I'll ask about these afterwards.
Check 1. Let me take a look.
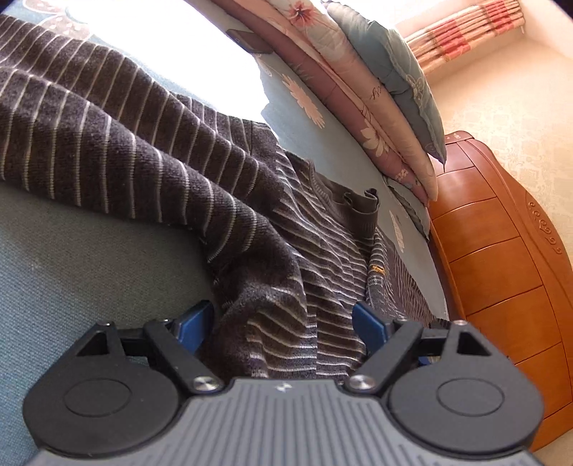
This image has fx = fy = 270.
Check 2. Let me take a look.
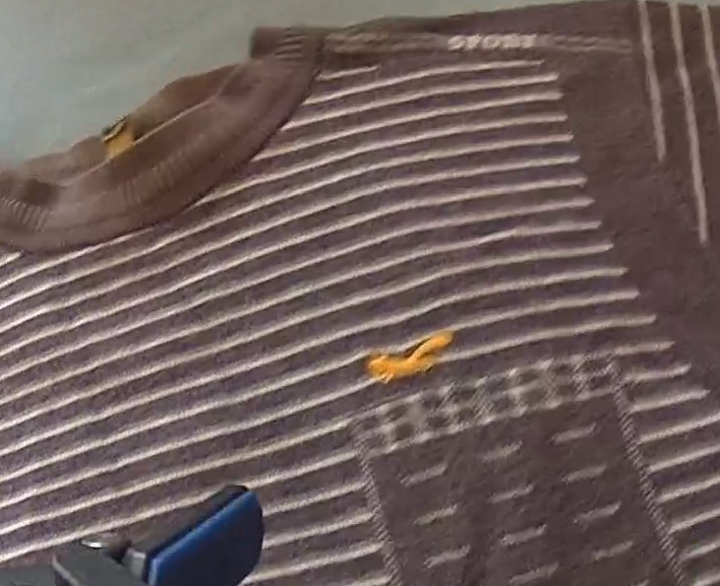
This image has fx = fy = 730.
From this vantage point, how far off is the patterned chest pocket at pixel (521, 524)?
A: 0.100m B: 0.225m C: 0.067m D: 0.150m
B
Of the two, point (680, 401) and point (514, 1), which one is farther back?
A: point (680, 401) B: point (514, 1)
B
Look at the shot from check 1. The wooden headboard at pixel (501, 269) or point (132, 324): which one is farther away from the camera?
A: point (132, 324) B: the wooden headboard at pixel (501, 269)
B
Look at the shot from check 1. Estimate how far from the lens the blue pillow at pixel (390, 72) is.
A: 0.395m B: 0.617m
B
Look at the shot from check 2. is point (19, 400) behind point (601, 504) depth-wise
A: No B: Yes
B
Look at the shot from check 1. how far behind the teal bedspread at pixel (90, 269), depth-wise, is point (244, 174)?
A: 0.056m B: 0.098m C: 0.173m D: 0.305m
B
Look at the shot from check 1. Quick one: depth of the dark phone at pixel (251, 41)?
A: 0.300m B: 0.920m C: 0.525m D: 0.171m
C
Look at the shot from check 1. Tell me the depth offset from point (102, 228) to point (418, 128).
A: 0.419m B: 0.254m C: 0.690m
C
